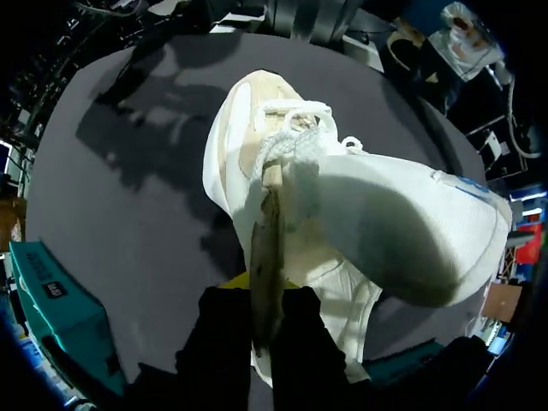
Looking at the surface at x=147, y=87 and the surface at x=155, y=317, the one further back is the surface at x=147, y=87.
From the lens, the surface at x=162, y=216 is about 0.213 m away.
Along the camera's viewing axis, the surface at x=204, y=213 is 0.217 m out.
The distance between the lens and the surface at x=181, y=211 is 0.215 m.
